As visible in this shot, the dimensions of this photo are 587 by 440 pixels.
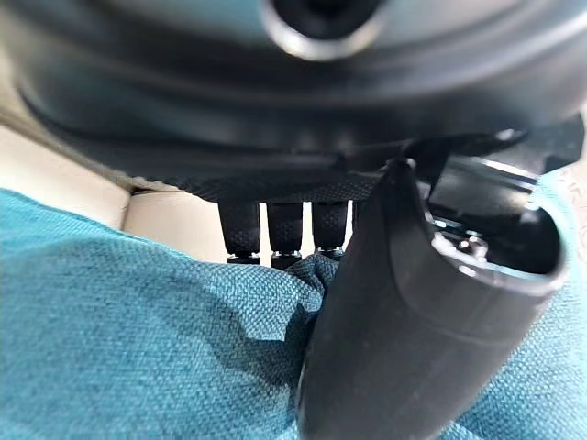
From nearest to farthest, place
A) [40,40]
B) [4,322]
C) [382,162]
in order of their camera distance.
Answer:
1. [40,40]
2. [382,162]
3. [4,322]

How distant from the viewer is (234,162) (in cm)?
7.0

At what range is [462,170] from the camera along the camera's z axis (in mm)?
59

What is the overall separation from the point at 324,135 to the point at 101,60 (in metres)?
0.04

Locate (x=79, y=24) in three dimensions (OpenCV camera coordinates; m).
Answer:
(-0.035, -0.032, 0.043)

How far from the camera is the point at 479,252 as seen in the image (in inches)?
2.41

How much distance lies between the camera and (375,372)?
81 millimetres

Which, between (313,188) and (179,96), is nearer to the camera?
(179,96)

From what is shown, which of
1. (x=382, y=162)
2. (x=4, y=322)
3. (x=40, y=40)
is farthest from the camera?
(x=4, y=322)

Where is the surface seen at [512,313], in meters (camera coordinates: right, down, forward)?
(0.046, 0.019, 0.063)

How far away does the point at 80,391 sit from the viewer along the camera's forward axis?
85 mm

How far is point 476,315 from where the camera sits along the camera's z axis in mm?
65

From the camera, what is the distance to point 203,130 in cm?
5.9

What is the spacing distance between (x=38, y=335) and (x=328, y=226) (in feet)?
0.36

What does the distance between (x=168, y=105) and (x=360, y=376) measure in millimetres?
85

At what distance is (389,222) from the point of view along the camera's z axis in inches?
2.46

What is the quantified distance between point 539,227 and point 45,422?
13.9 cm

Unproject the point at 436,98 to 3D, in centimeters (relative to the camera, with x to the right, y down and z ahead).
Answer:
(2.4, -2.5, 5.2)

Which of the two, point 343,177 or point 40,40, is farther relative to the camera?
point 343,177

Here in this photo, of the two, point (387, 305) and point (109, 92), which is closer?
point (109, 92)

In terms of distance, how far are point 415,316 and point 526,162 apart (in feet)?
0.14

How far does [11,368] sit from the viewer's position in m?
0.08
